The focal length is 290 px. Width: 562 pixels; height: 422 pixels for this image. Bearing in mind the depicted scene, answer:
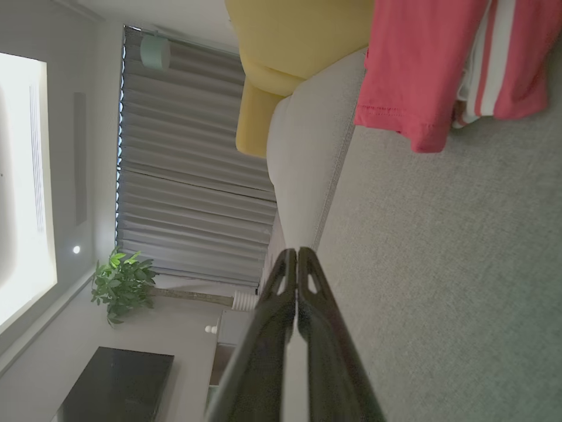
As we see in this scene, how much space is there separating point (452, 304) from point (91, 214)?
4418 mm

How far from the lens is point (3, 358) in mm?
2446

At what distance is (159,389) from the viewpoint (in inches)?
93.76

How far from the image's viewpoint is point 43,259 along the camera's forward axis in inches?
120.68

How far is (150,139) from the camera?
3564 mm

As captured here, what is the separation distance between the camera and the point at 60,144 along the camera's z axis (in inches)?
117.96

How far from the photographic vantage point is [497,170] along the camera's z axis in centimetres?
14.3

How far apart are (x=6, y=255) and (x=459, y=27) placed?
359.6 cm

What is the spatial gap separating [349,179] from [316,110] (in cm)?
42.4

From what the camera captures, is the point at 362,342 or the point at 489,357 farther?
the point at 362,342

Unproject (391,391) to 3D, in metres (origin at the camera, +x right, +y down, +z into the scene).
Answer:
(0.074, 0.121, 0.180)

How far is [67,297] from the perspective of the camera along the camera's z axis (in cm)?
333.3

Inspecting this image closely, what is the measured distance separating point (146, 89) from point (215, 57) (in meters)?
0.86

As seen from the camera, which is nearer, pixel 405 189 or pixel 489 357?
pixel 489 357

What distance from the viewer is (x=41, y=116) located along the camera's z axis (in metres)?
2.63

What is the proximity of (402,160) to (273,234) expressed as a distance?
3480 millimetres

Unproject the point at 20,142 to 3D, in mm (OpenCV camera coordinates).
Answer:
(-2254, -595, 2567)

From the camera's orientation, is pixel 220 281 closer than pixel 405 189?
No

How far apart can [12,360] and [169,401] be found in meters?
1.47

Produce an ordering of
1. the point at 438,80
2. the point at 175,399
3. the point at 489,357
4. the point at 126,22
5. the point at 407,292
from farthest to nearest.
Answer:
the point at 126,22 → the point at 175,399 → the point at 407,292 → the point at 438,80 → the point at 489,357

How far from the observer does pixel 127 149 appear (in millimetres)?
3589

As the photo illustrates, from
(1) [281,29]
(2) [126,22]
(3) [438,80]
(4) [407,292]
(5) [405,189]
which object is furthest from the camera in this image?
(2) [126,22]

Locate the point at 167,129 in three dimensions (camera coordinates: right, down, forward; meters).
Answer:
(-1.334, -0.958, 3.538)
